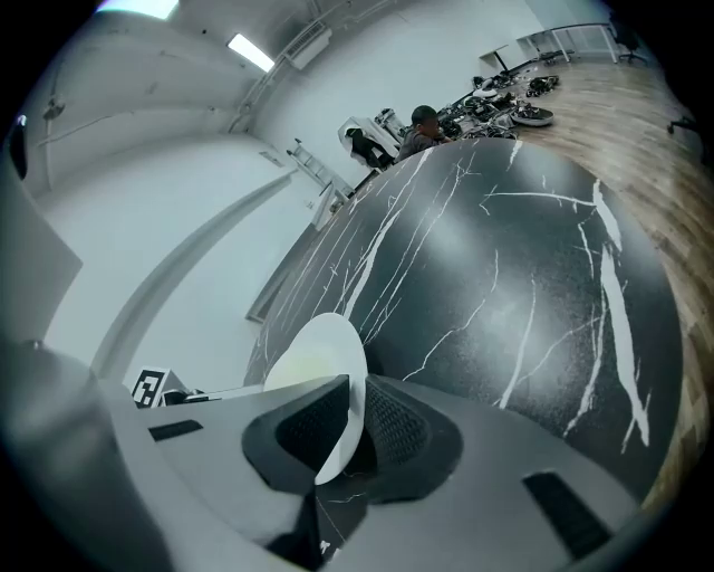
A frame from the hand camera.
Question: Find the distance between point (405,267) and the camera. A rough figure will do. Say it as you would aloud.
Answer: One hundred fifty-nine millimetres

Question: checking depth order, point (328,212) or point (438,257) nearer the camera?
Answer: Point (438,257)

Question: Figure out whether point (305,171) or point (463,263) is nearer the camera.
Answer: Point (463,263)

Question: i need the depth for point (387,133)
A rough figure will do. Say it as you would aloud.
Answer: One thousand six hundred fifty-six millimetres

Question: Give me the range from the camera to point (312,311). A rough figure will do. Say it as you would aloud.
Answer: Two hundred seventy-two millimetres

